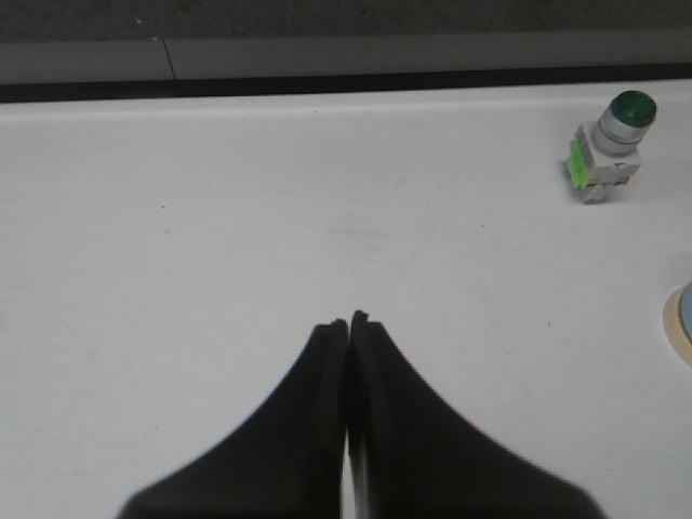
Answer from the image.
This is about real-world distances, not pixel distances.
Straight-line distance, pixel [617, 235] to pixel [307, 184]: 0.22 metres.
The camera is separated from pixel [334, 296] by 0.33 metres.
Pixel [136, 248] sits 0.34 metres from the camera.
